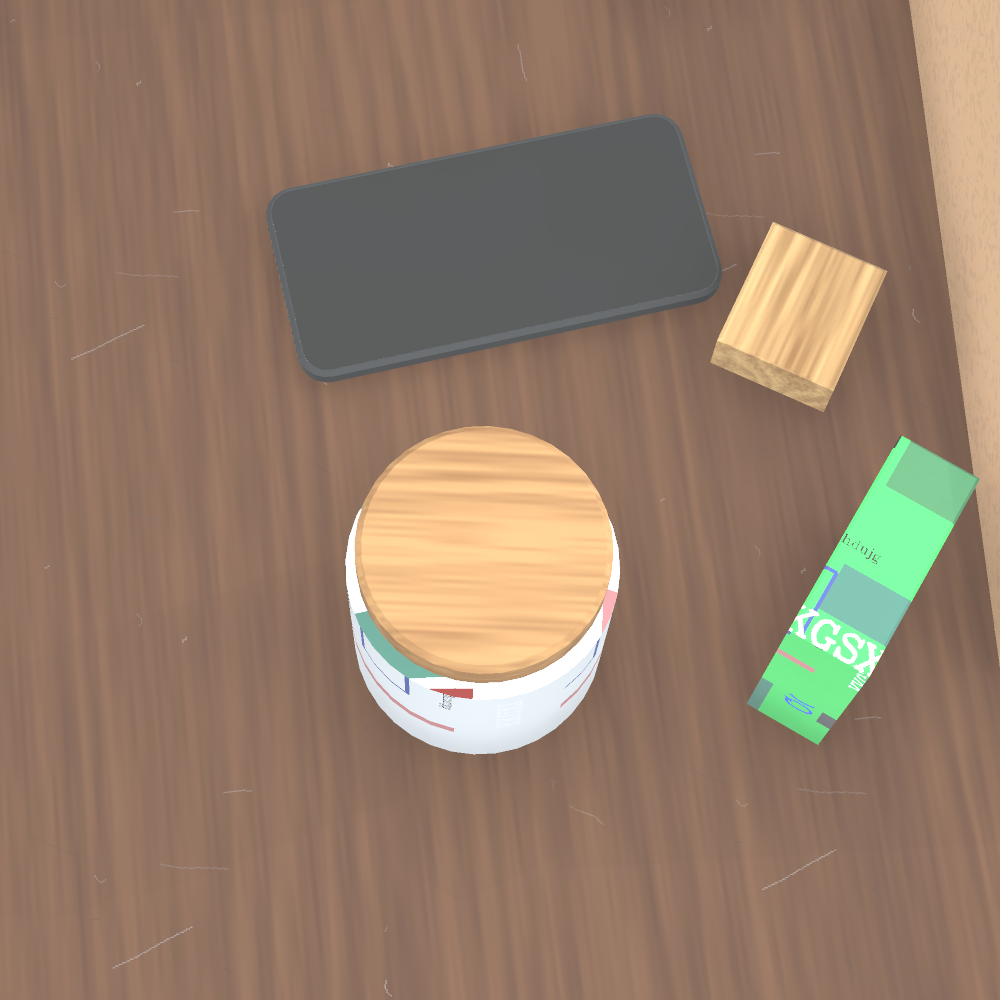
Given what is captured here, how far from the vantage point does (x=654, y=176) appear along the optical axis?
784 millimetres

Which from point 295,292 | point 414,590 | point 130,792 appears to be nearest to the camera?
point 414,590

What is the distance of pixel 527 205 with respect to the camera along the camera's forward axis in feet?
2.557

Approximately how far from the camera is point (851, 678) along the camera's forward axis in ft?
2.140

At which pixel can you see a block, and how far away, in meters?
[798,316], 0.754 meters

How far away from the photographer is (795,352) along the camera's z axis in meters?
0.749

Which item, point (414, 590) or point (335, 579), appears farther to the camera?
point (335, 579)

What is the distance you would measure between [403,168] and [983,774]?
0.285 meters

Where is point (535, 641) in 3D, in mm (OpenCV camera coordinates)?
(10, 40, 633)

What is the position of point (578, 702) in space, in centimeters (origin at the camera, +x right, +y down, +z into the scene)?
(2.5, 6.5, 72.1)

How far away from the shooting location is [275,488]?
75.3 cm

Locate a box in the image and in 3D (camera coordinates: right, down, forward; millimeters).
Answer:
[863, 590], at (105, 26, 649)

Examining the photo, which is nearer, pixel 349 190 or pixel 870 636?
pixel 870 636

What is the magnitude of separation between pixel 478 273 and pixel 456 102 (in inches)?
2.80

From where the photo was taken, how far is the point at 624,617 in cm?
74.2

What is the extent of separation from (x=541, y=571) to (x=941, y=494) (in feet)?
0.399

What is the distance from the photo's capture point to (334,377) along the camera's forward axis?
0.760 m

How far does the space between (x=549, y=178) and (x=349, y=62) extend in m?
0.087

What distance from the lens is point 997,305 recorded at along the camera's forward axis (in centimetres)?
72.1
